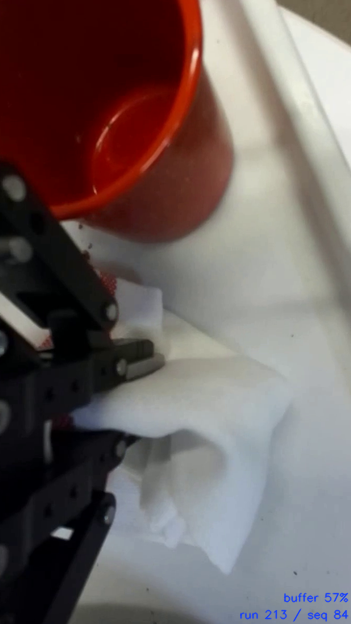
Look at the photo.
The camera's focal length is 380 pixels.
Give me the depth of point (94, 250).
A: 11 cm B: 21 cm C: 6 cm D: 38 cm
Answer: B: 21 cm
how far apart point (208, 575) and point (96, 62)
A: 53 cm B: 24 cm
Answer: B: 24 cm
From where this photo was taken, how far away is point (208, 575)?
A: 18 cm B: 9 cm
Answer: A: 18 cm
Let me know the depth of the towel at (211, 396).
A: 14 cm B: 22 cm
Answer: A: 14 cm
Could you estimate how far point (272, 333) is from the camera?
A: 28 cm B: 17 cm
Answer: B: 17 cm
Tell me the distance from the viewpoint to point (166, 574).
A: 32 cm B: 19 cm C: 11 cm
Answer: B: 19 cm
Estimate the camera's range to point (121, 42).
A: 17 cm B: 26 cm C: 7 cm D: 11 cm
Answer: A: 17 cm
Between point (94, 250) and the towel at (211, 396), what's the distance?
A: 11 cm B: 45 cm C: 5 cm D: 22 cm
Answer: A: 11 cm
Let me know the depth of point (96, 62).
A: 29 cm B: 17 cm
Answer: B: 17 cm
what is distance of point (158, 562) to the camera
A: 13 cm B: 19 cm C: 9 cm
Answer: B: 19 cm
